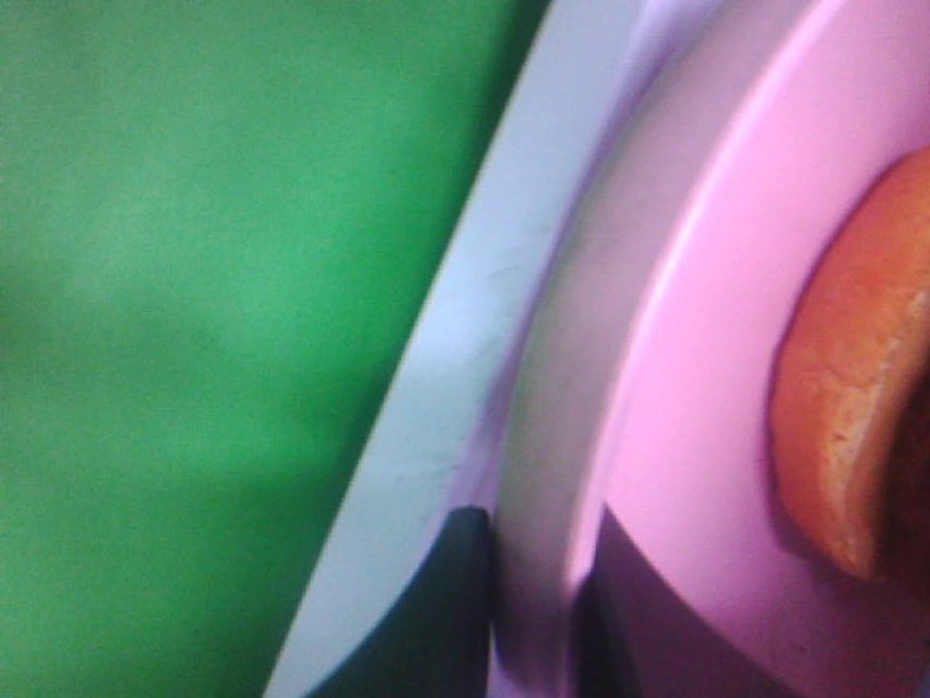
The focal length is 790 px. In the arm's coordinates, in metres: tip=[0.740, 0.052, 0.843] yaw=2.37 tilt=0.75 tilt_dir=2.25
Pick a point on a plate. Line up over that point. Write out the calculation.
Plate: pixel (699, 400)
Going straight down, the gripper lands at: (396, 477)
Error right in the image ≈ 0.045 m
Error up in the image ≈ 0.011 m
Image right, in the arm's axes = (cos(yaw), sin(yaw)) = (cos(2.37), sin(2.37)) = (-0.717, 0.697)
Image up, in the arm's axes = (-sin(yaw), cos(yaw)) = (-0.697, -0.717)
Move = error right × image right + error up × image up = 0.045 × (-0.717, 0.697) + 0.011 × (-0.697, -0.717) = (-0.040, 0.023) m
New position = tip + move = (0.740, 0.052) + (-0.040, 0.023) = (0.700, 0.075) m
Distance to move = √((-0.040)² + 0.023²) = 0.046 m
Lined up to begin with (within 0.02 m)? 0.046 ≥ 0.02, so no
